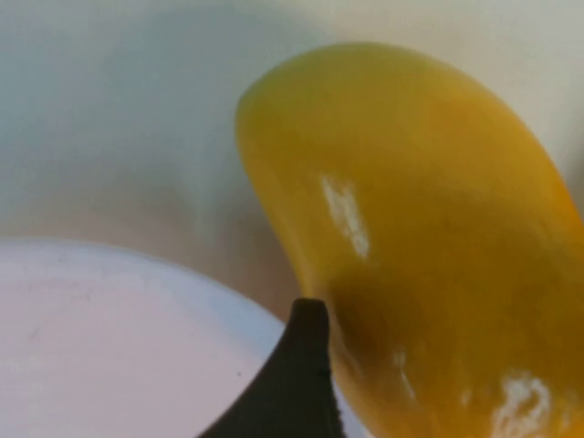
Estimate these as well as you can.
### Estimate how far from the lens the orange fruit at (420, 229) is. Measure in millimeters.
Somewhere near 105 millimeters.

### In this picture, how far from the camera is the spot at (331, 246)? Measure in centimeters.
11.3 centimeters, roughly.

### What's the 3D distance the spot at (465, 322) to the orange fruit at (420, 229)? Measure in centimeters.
I get 1.9 centimeters.

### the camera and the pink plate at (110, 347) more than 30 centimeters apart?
no

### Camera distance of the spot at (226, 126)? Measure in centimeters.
Approximately 15.4 centimeters.

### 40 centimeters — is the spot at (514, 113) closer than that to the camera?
yes

